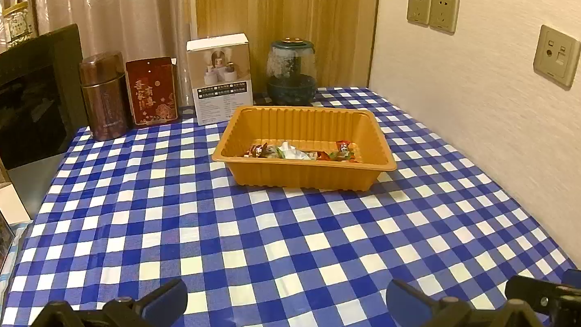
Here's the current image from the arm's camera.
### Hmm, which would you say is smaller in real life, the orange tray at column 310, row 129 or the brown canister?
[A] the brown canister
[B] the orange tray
[A]

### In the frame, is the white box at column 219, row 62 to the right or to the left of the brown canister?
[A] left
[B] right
[B]

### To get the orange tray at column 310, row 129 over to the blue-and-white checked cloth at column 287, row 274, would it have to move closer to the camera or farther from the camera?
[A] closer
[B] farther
[A]

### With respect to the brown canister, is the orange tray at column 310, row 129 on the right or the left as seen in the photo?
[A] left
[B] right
[B]

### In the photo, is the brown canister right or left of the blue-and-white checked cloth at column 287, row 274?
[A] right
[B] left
[B]

